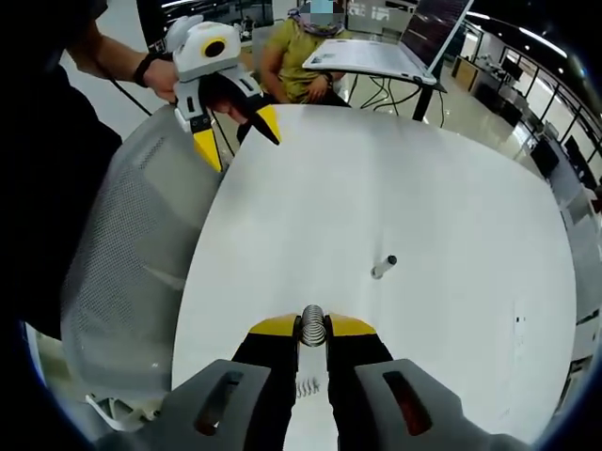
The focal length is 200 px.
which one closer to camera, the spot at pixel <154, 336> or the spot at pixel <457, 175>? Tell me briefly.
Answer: The spot at pixel <154, 336> is in front.
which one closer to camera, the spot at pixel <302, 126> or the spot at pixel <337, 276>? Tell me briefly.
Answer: The spot at pixel <337, 276> is in front.
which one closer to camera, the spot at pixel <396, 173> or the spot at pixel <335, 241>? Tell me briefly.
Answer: The spot at pixel <335, 241> is in front.
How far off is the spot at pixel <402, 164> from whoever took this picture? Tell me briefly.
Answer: Maybe 33.2 centimetres.
